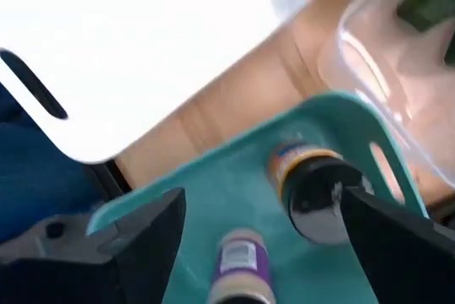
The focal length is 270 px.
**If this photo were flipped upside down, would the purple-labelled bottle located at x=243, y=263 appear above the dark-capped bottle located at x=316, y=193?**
yes

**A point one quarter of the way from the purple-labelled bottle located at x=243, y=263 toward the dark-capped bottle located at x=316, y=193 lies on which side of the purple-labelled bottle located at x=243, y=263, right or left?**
right

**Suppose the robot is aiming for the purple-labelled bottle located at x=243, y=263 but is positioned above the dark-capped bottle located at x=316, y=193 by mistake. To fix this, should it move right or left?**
left

